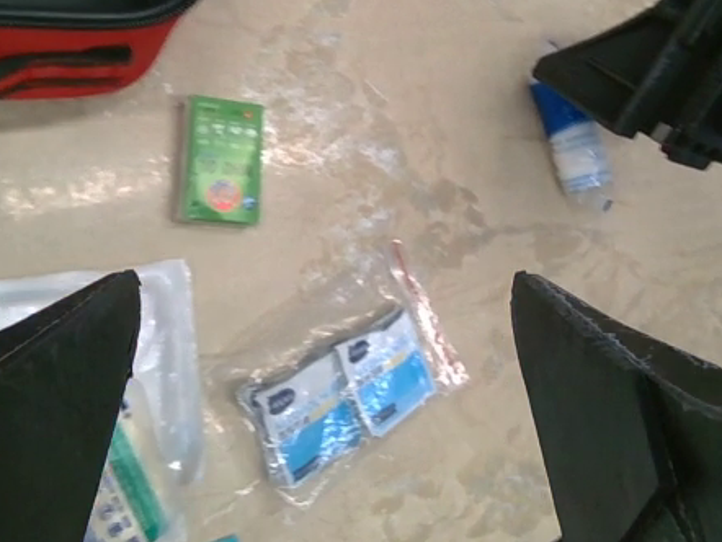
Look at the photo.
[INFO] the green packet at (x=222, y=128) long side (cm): 5.7
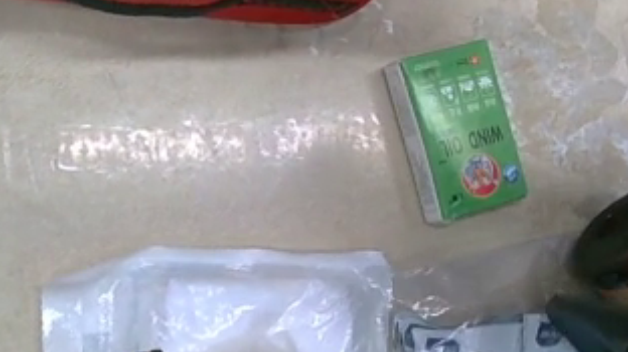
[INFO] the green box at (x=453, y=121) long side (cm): 5.6
